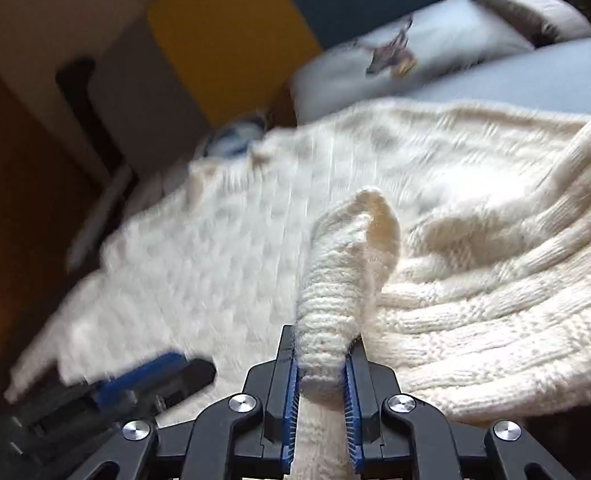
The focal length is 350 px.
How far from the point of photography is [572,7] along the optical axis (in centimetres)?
28.7

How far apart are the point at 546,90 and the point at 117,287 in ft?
1.514

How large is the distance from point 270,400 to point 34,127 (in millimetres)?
1784

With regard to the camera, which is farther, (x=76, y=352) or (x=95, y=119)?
(x=95, y=119)

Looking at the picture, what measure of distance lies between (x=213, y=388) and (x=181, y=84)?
2.997 ft

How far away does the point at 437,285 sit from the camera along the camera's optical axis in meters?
0.140

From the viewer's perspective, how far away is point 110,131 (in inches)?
40.75

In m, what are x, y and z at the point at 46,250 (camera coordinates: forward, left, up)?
(1.204, 1.058, -0.039)

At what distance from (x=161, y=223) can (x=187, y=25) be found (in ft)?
2.273

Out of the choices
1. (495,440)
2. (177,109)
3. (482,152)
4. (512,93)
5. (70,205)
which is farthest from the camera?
(70,205)

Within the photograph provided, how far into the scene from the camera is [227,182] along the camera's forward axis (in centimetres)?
34.7

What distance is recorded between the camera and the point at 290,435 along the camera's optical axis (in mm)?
72

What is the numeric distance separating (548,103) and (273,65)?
0.737 m

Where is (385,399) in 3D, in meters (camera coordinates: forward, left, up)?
(0.077, -0.022, -0.039)

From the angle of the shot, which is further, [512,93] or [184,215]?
[184,215]

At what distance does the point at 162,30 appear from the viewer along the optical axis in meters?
0.799

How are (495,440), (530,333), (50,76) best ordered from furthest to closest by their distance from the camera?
1. (50,76)
2. (530,333)
3. (495,440)

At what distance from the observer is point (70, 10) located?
0.919 metres

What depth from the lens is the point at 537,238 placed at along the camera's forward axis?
0.395 feet

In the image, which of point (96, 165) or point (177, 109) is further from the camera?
point (96, 165)

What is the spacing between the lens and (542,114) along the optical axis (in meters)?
0.179

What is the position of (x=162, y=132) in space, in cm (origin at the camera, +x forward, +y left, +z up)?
(99.3, 41.5, 33.0)

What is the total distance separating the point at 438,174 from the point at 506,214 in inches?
3.14
